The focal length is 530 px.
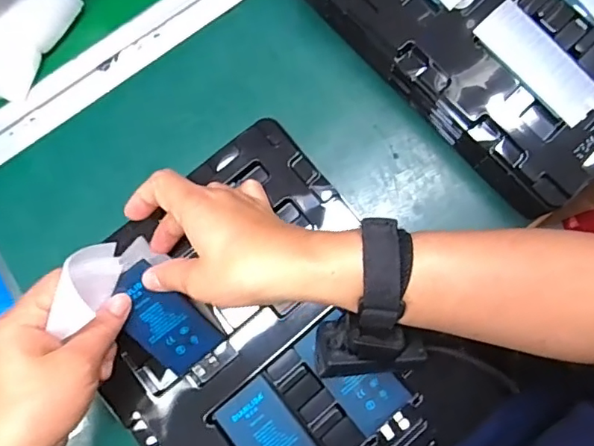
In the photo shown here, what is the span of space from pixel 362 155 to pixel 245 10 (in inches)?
6.22

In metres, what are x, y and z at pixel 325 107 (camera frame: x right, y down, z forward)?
(0.026, -0.095, 0.428)

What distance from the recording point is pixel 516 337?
30.8 centimetres

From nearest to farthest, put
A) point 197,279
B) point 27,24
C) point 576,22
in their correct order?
point 197,279
point 576,22
point 27,24

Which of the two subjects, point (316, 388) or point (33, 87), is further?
point (33, 87)

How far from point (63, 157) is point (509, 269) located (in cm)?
34.7

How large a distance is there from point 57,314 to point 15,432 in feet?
0.21

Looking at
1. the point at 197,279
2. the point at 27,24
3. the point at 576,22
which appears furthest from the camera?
the point at 27,24

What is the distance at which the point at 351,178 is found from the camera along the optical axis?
0.42 meters

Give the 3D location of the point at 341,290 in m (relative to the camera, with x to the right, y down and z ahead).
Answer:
(0.027, 0.038, 0.304)

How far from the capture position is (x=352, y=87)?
0.43m

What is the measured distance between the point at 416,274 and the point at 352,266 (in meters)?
0.04

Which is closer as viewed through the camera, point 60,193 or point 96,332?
point 96,332

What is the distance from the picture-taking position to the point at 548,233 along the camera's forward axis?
0.29 meters

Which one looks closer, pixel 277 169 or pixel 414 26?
pixel 414 26

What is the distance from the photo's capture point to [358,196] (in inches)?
16.37

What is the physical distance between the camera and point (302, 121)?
0.43 m

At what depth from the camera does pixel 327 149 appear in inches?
16.66

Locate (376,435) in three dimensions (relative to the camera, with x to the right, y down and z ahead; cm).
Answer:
(5.9, 15.0, 38.5)

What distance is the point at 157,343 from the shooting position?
39.3 cm

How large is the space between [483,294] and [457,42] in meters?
0.18

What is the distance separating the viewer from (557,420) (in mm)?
298

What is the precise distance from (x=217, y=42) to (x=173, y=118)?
0.239ft
